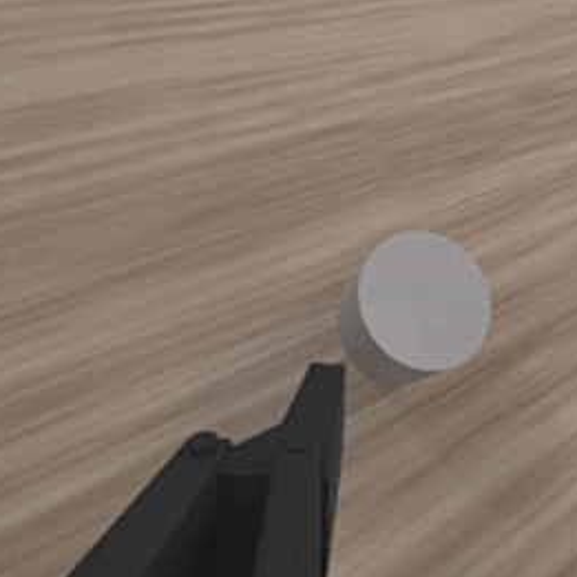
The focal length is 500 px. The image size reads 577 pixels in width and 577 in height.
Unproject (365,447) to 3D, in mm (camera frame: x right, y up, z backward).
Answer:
(23, -43, -150)

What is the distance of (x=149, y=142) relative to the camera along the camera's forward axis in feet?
0.553

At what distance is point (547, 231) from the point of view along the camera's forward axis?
0.582ft

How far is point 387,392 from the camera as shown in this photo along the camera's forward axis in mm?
155

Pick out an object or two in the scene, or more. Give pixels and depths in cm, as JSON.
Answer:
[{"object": "cylinder", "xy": [414, 308], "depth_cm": 13.3}]

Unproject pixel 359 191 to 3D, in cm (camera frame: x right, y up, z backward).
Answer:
(2.5, 3.4, -17.3)

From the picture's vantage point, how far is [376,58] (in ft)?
0.628

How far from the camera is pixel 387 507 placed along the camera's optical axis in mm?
147

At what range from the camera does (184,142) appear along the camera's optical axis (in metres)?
0.170

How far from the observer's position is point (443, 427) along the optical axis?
0.154 metres

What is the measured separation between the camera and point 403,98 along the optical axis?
0.187 m
